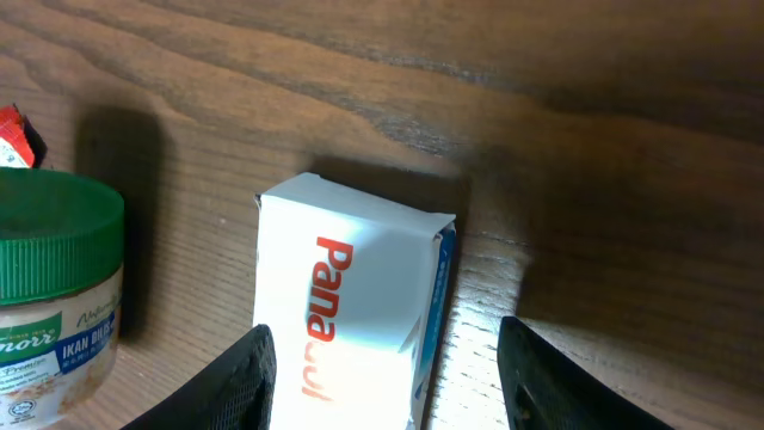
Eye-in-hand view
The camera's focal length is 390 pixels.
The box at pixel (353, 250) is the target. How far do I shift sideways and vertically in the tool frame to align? 6 mm to the left and 23 mm up
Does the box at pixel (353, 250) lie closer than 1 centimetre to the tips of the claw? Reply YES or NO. NO
